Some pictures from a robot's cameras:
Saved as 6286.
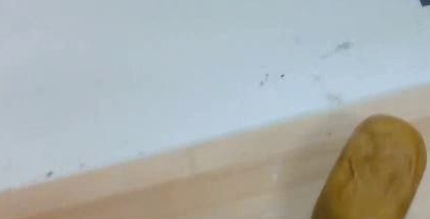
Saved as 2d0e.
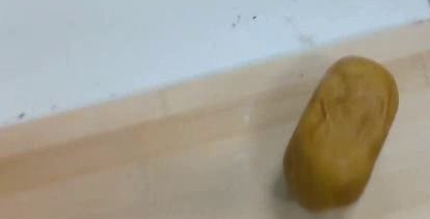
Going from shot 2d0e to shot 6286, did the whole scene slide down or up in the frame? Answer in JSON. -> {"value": "down"}
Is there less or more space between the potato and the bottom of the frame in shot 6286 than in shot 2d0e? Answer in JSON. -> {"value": "less"}
